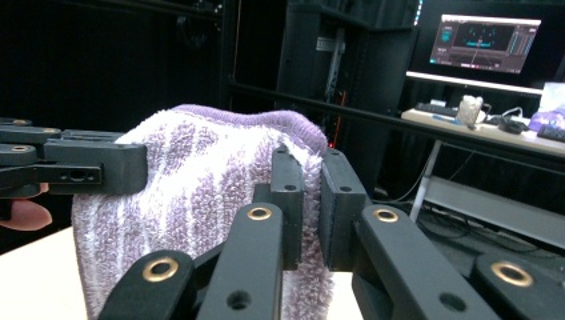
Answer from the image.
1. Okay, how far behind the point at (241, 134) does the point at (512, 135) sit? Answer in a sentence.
My estimate is 0.950 m.
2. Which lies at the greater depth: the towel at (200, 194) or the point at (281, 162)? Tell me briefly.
The towel at (200, 194), by depth.
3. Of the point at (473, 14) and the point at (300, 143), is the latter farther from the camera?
No
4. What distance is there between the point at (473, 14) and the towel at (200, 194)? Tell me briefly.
About 1.636 m apart.
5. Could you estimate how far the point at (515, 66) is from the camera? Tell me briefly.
Estimated at 1.285 m.
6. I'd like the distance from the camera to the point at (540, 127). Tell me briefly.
Around 1.163 m.
